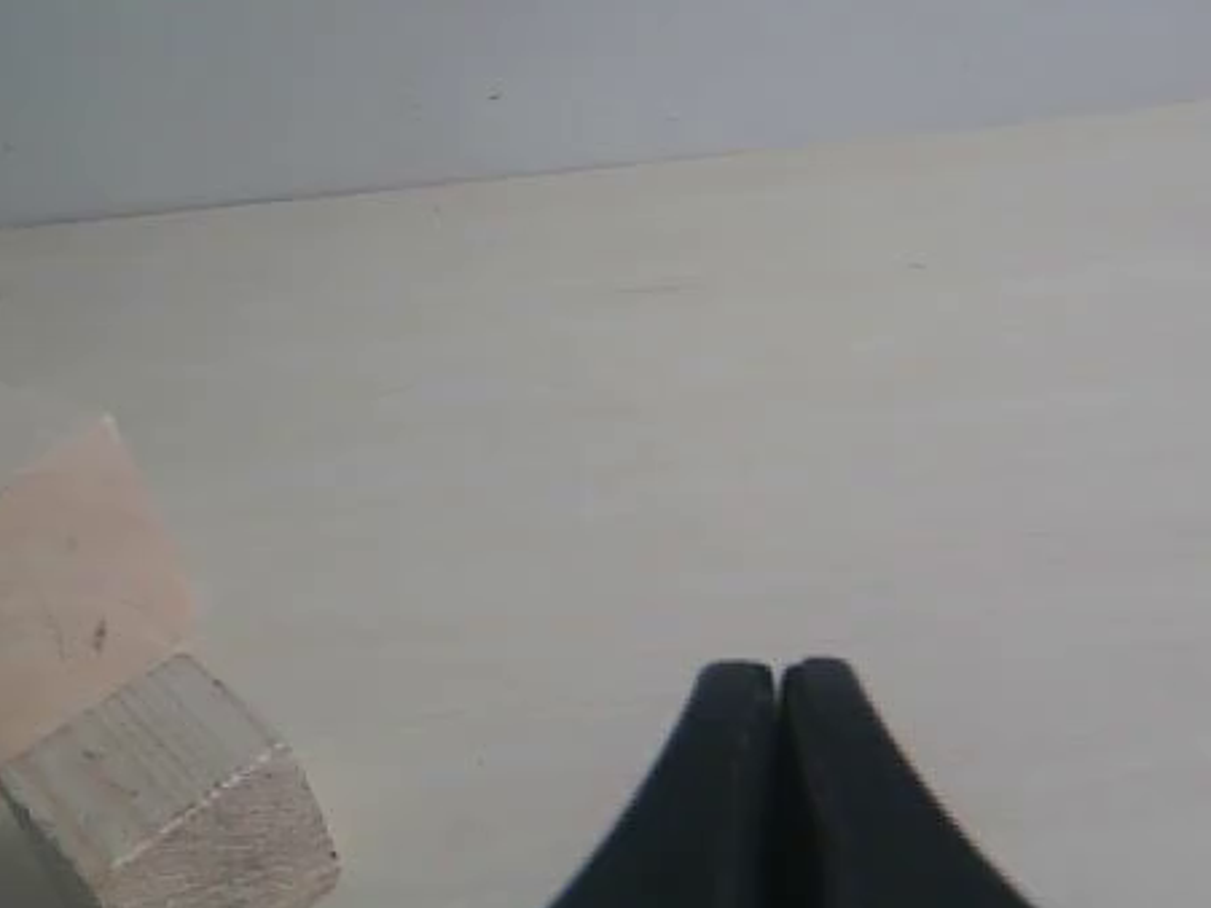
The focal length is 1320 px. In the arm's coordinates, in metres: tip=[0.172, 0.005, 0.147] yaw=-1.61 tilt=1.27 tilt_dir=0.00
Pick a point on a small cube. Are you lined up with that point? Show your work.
Small cube: pixel (170, 818)
Spot straight below the gripper: below the image
Offset right in the image ~ -0.143 m
Offset up in the image ~ 0.101 m
Image right, in the arm's axes = (cos(yaw), sin(yaw)) = (cos(-1.61), sin(-1.61)) = (-0.039, -0.999)
Image up, in the arm's axes = (-sin(yaw), cos(yaw)) = (0.999, -0.039)
Move = offset right * image right + offset up * image up = -0.143 * (-0.039, -0.999) + 0.101 * (0.999, -0.039) = (0.106, 0.139) m
Goal = tip + move = (0.172, 0.005) + (0.106, 0.139) = (0.278, 0.144) m
Length of the move = sqrt(0.106**2 + 0.139**2) = 0.175 m
Lined up (within 0.02 m)? 0.175 >= 0.02, so no
